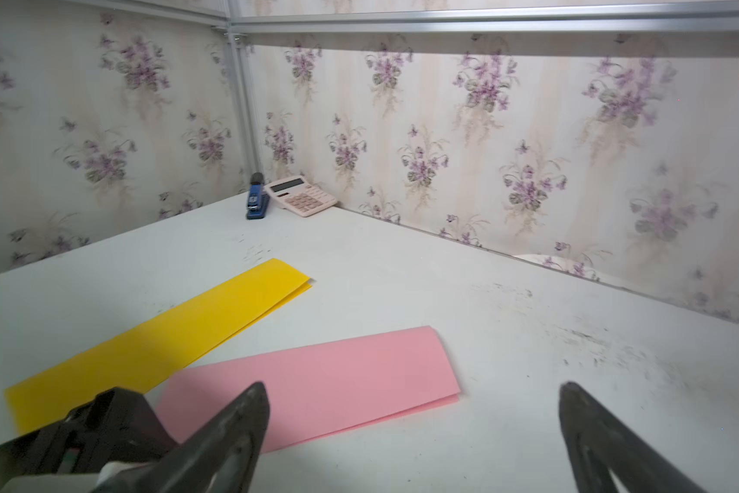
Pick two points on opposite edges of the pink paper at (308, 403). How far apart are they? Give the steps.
Actual size ≈ 10.0 cm
Edge pixels: (298, 347), (315, 437)
Size in the image = √((315 − 298)² + (437 − 347)²) = 92 px
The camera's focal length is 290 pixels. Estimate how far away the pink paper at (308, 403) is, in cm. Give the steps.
Distance = focal length × actual size / size in the image = 290 × 10.0 / 92 = 31.5 cm
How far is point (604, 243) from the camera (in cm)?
57.1
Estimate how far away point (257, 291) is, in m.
0.432
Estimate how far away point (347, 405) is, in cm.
29.8
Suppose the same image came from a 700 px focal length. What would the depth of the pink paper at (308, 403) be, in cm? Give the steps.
Distance = focal length × actual size / size in the image = 700 × 10.0 / 92 = 76.1 cm
